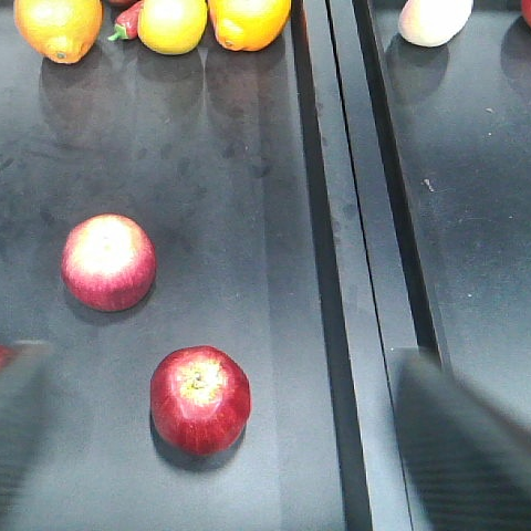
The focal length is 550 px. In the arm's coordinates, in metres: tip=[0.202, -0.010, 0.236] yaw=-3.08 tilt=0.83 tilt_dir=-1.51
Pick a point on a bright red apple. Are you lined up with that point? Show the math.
Bright red apple: at (199, 387)
Where the gripper would land if it went straight down: (216, 484)
Offset right in the image ≈ -0.013 m
Offset up in the image ≈ 0.055 m
Image right, in the arm's axes = (cos(yaw), sin(yaw)) = (cos(-3.08), sin(-3.08)) = (-0.998, -0.062)
Image up, in the arm's axes = (-sin(yaw), cos(yaw)) = (0.062, -0.998)
Move = offset right × image right + offset up × image up = -0.013 × (-0.998, -0.062) + 0.055 × (0.062, -0.998) = (0.016, -0.054) m
Goal = tip + move = (0.202, -0.010) + (0.016, -0.054) = (0.218, -0.064) m
Length of the move = √(0.016² + (-0.054)²) = 0.056 m
Lined up (within 0.02 m)? 0.056 ≥ 0.02, so no
